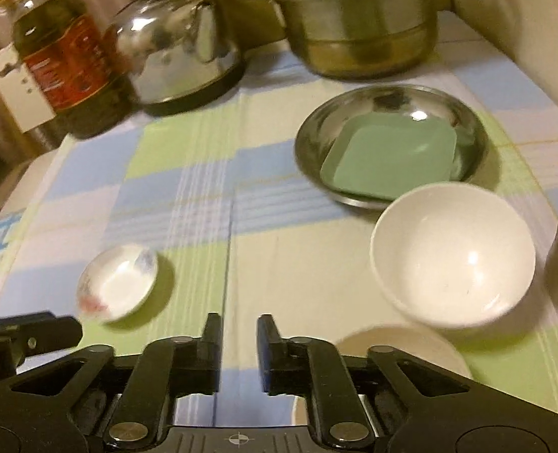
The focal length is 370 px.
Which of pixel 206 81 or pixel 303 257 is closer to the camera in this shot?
pixel 303 257

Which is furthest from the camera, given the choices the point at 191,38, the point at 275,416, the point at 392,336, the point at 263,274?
the point at 191,38

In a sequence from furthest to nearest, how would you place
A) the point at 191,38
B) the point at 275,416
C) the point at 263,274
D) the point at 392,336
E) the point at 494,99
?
the point at 191,38 → the point at 494,99 → the point at 263,274 → the point at 275,416 → the point at 392,336

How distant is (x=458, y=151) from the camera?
366 millimetres

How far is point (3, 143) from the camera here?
1.809 meters

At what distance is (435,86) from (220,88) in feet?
1.143

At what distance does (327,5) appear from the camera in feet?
1.462

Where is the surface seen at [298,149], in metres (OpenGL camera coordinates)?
(0.022, 0.085, -0.407)

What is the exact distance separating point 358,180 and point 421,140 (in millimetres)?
99

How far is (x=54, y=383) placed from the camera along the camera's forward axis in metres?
0.067

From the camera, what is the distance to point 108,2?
1325mm

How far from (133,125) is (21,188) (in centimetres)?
106.1

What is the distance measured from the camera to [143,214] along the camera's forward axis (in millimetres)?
464

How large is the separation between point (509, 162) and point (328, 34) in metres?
0.299

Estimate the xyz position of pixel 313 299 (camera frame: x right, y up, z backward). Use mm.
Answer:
(31, -64, -324)

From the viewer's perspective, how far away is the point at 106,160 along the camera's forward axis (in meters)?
0.578

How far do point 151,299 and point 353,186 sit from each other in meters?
0.243

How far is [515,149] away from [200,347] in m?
0.425

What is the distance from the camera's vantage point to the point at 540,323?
24.6cm

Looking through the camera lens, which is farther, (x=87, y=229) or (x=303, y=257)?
(x=87, y=229)

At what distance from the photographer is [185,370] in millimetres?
84

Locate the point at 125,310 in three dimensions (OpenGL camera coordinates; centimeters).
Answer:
(-15.7, -8.8, -35.9)

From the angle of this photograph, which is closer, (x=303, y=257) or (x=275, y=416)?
(x=275, y=416)
